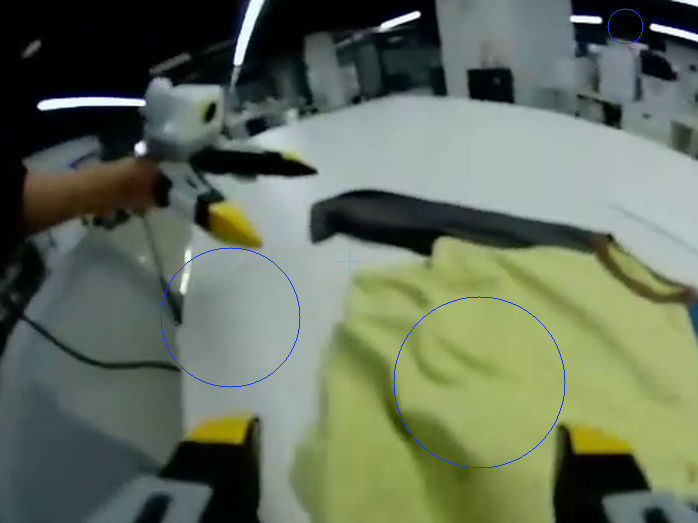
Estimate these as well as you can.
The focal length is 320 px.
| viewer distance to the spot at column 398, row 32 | 396.6 cm |
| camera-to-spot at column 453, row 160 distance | 55.3 cm |
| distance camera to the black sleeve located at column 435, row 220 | 36.2 cm |
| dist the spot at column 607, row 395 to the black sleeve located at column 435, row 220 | 27.2 cm |
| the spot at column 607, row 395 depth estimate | 13.1 cm |
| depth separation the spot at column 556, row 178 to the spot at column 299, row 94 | 432.6 cm |
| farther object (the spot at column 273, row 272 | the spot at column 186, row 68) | the spot at column 186, row 68 |
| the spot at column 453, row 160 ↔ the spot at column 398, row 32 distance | 488.2 cm |
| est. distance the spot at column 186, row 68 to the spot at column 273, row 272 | 581.2 cm |
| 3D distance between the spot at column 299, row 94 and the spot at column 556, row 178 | 523.5 cm |
